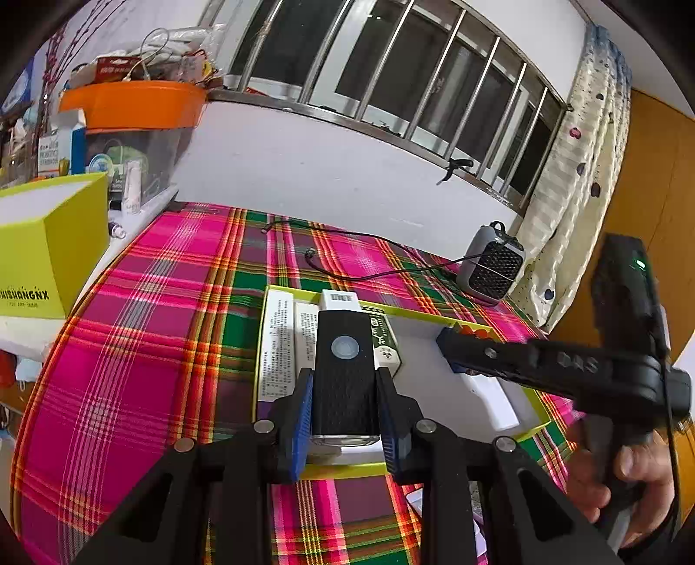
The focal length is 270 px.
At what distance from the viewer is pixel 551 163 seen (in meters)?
0.62

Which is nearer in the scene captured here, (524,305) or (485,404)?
(485,404)

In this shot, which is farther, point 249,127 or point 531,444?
point 249,127

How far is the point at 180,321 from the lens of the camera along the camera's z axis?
19.6cm

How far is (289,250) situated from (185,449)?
1.064 feet

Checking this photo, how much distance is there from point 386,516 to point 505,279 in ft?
1.47

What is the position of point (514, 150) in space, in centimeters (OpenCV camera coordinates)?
(60.6, -55.1, 68.9)

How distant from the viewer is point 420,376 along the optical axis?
0.24m

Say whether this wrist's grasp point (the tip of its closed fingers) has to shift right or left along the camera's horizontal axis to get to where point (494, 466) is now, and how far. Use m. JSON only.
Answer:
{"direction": "right", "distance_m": 0.044}

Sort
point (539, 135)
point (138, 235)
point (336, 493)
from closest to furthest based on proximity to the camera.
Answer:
point (336, 493)
point (138, 235)
point (539, 135)

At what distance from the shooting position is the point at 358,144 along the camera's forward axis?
55.0 cm

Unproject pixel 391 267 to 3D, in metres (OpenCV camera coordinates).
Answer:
(0.078, -0.063, 0.433)

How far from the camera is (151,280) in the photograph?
0.22 metres

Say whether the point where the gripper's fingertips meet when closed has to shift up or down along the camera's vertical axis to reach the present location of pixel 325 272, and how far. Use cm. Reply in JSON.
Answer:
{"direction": "up", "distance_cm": 7.6}

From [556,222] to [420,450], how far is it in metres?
0.98

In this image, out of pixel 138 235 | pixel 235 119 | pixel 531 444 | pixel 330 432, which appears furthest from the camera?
pixel 235 119

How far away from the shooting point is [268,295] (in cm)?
20.5

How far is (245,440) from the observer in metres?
0.07

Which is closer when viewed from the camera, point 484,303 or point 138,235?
point 138,235

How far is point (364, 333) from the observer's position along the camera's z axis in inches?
5.04

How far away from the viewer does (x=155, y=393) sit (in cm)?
14.1

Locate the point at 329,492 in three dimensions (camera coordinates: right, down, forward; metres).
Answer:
(-0.009, 0.115, 0.135)

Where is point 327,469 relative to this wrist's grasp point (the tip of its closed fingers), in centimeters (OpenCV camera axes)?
(-0.9, 5.4, -0.6)

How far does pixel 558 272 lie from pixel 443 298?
28.45 inches

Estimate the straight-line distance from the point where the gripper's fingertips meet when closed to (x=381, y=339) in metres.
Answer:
0.09

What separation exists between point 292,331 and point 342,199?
1.714ft

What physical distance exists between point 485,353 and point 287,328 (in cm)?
13.2
